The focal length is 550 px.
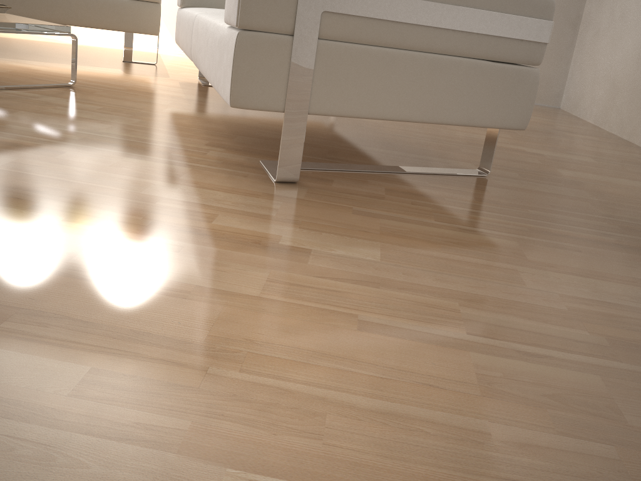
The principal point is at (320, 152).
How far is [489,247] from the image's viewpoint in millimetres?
1180

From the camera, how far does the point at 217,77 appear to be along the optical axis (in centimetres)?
147

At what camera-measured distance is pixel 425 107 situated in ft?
4.88

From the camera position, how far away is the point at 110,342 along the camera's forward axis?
2.26ft

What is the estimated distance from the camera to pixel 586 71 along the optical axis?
3.76 metres

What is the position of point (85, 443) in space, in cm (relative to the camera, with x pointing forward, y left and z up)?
(53, 23, -28)

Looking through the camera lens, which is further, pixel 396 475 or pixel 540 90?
pixel 540 90

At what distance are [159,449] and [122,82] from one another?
7.44ft

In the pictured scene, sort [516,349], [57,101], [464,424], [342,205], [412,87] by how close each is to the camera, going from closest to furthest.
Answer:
[464,424] → [516,349] → [342,205] → [412,87] → [57,101]

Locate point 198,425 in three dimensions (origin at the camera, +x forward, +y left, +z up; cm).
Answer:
(58, 13, -29)

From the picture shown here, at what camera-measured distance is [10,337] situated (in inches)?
26.4

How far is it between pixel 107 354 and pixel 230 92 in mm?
757

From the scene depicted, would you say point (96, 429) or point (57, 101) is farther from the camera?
point (57, 101)

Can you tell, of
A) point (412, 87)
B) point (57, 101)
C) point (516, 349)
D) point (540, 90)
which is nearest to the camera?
point (516, 349)

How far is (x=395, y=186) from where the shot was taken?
1.53m

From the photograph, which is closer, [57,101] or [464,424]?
[464,424]

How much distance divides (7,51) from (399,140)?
2.33 m

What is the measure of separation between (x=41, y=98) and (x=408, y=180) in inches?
54.3

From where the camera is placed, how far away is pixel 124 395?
1.98ft

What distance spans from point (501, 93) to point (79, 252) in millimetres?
1165

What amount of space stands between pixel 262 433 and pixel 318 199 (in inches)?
30.8

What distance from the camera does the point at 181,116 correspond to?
2.04 metres

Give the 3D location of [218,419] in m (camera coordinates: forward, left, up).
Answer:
(0.59, 0.11, -0.29)
